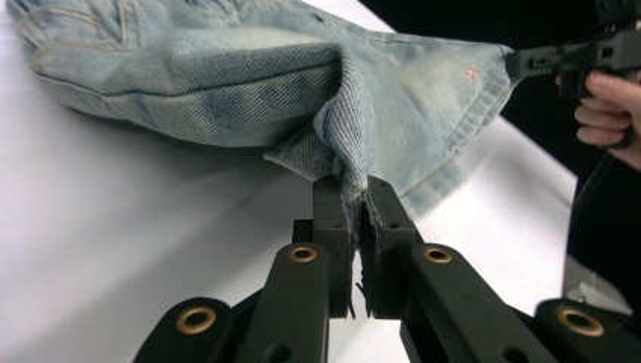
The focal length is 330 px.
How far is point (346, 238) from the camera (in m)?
0.080
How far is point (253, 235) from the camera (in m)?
0.196
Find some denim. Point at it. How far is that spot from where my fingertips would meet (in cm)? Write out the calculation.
Where the fingertips would meet: at (348, 203), depth ≈ 11.4 cm
Denim: at (241, 73), depth ≈ 11.2 cm
Ahead = object depth - fingertip depth = 11.2 - 11.4 = -0.2 cm
Right of the fingertips ≈ -3.7 cm
Down from the fingertips ≈ -4.5 cm
Total distance = √(ahead² + right² + down²) = √((-0.2)² + (-3.7)² + (-4.5)²) = 5.8 cm
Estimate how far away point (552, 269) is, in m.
0.306
